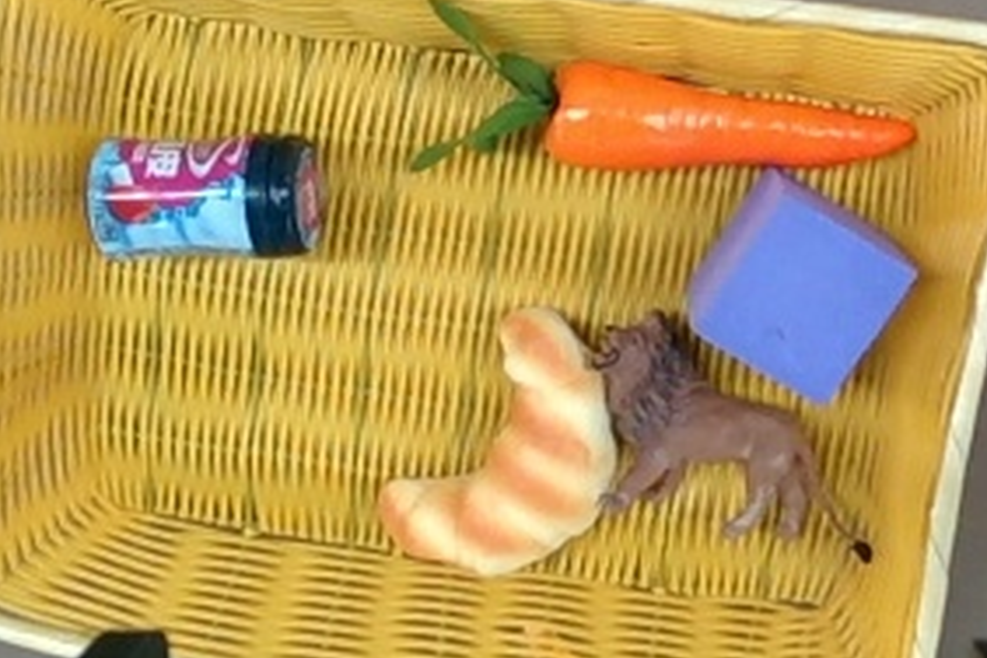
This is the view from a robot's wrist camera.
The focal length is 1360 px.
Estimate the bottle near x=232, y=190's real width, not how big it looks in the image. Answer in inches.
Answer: I'd put it at 1.7 in.
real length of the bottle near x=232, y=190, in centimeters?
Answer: That's around 8.5 cm.
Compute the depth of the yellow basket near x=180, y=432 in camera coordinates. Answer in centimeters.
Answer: It's 57.5 cm away.
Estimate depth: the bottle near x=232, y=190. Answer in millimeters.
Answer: Its depth is about 503 mm.
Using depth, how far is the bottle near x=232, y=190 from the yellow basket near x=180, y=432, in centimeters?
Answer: Best guess: 13.4 cm.
